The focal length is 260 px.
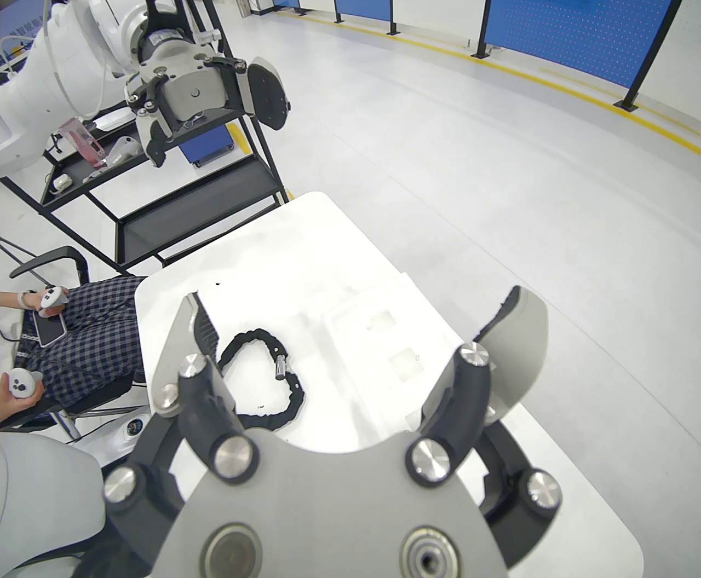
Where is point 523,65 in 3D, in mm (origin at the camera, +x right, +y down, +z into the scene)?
(1842, -2144, 2413)

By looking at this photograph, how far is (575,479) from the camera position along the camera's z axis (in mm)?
356

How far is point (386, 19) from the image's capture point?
129.14 inches

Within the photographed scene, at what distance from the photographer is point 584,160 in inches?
62.21

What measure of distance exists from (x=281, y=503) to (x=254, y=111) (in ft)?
1.004

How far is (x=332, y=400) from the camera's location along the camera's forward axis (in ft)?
1.561

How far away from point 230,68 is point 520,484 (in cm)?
34.2

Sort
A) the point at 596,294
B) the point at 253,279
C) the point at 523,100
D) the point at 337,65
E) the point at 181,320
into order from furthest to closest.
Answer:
the point at 337,65, the point at 523,100, the point at 596,294, the point at 253,279, the point at 181,320

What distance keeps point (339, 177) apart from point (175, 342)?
6.222 feet

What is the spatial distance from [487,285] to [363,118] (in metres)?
1.827

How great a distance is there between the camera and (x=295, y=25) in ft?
13.985

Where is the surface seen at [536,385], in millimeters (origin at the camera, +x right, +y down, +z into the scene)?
(751, 411, 957)

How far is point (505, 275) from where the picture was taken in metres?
1.231

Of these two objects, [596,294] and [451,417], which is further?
[596,294]

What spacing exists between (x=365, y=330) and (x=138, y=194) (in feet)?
8.258

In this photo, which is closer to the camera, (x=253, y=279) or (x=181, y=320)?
(x=181, y=320)

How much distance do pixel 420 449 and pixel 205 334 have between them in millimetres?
86

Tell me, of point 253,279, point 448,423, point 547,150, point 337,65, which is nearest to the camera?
point 448,423

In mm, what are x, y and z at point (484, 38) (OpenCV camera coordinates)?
(1493, -2493, 2498)

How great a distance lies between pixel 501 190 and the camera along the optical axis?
1.541 m

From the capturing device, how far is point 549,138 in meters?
1.748

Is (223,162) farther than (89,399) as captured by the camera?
Yes

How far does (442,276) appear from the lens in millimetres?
1286
